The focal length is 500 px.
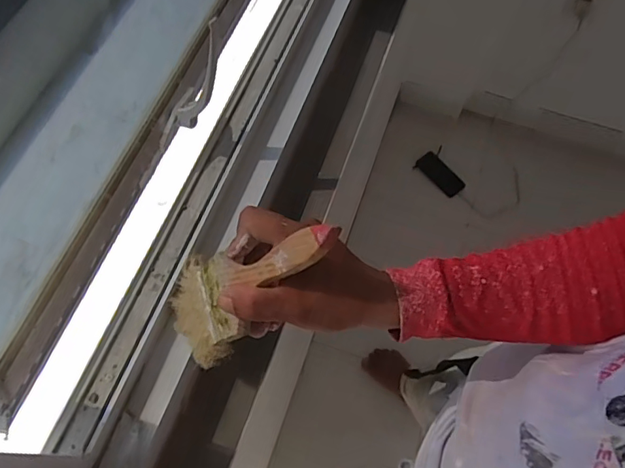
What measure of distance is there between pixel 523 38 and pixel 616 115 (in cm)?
40.3

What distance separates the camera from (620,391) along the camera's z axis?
0.284 meters

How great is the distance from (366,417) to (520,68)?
109.1cm

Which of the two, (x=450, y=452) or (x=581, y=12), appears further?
(x=581, y=12)

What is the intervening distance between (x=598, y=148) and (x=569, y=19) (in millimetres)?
474

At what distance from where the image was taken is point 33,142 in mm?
1601

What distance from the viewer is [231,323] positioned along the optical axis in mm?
379

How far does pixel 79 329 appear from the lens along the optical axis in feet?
4.643

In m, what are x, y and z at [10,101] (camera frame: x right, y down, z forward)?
(-1.039, -0.455, 1.719)

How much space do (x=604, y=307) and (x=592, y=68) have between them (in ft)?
4.201

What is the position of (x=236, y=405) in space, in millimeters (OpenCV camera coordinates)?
(-68, 153, 447)

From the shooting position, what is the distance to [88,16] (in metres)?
2.011

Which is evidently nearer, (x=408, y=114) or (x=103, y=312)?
(x=103, y=312)

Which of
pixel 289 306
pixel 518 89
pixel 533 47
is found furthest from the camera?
pixel 518 89

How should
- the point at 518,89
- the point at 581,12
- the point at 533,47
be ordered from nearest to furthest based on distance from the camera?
the point at 581,12 < the point at 533,47 < the point at 518,89

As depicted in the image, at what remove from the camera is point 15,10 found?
192.4 centimetres

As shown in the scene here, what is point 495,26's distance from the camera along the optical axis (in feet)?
4.446

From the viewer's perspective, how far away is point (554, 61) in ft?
4.660

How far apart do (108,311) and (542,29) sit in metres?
1.435

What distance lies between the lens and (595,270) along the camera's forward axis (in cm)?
37.0

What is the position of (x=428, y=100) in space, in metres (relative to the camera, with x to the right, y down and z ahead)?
(0.383, -0.439, 1.650)

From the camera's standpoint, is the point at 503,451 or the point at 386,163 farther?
the point at 386,163

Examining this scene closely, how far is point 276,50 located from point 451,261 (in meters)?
0.320
